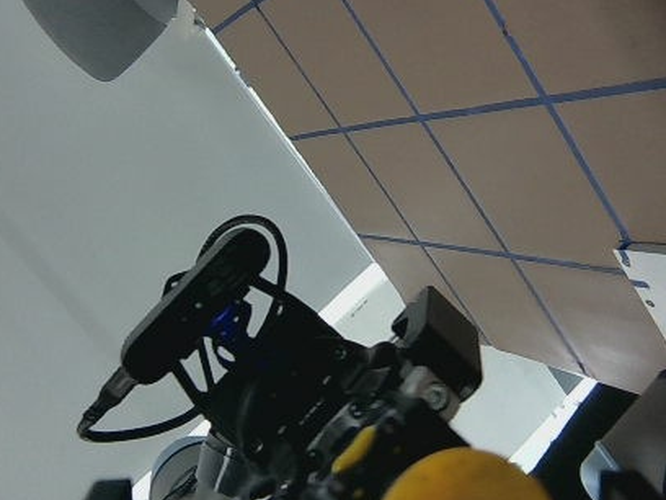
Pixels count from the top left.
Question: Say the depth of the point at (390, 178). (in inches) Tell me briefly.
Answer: The point at (390, 178) has a depth from the camera of 47.0 inches.

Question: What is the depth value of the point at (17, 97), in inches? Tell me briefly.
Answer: The point at (17, 97) has a depth from the camera of 89.2 inches.

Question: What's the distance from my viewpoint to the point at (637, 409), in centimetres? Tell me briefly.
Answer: The point at (637, 409) lies at roughly 72.9 centimetres from the camera.

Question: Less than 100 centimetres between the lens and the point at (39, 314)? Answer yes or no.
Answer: no

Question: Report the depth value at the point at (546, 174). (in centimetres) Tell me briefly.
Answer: From the viewpoint of this photo, the point at (546, 174) is 87.3 centimetres away.

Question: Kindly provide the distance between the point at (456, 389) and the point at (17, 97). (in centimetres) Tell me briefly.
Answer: Between the point at (456, 389) and the point at (17, 97), the distance is 228.9 centimetres.

